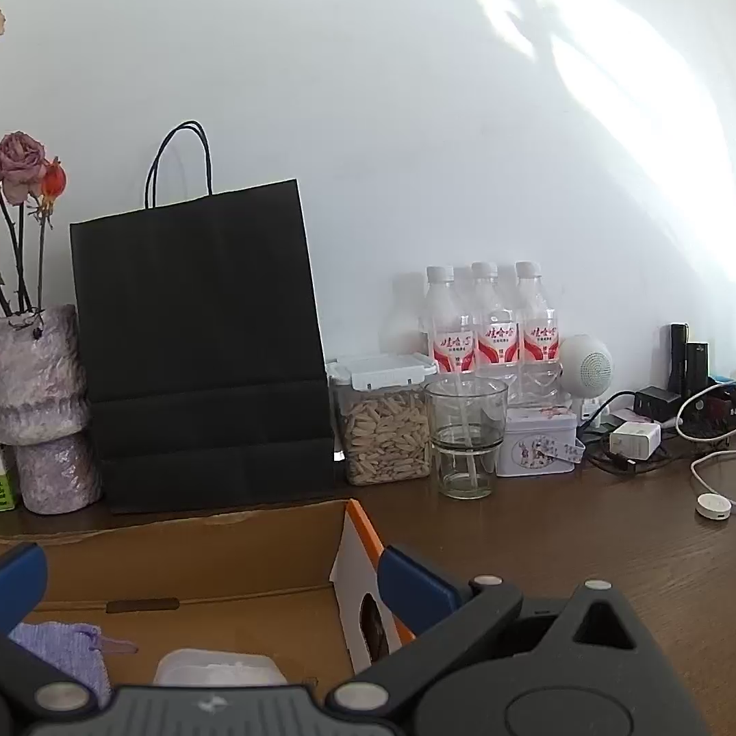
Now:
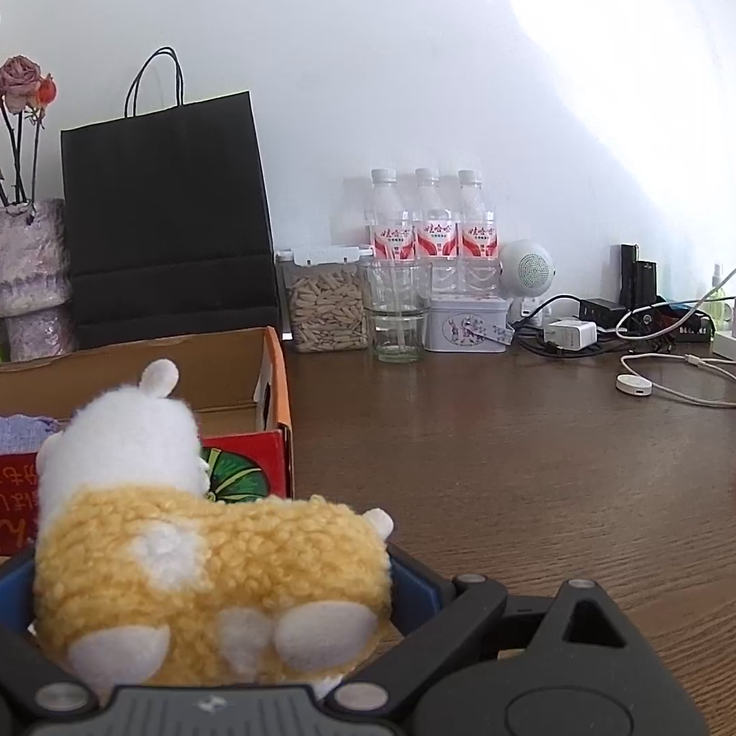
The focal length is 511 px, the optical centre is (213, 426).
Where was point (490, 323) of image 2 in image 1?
[562, 442]
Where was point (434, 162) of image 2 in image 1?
[490, 257]
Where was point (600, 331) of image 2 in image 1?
[661, 429]
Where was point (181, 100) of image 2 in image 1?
[211, 189]
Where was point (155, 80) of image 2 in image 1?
[176, 163]
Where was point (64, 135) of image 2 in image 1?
[75, 228]
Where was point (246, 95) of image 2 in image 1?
[292, 184]
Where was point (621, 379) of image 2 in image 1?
[701, 502]
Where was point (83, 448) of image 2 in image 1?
out of view
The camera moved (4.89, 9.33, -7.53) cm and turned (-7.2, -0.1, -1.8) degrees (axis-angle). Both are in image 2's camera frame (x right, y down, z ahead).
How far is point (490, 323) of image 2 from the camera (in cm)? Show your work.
Same point in image 1: (562, 442)
Lens distortion: too large to triangulate
Depth by eye ≈ 52.8 cm
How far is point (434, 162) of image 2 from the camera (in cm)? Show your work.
Same point in image 1: (490, 257)
Lens distortion: too large to triangulate
Depth by eye ≈ 58.6 cm
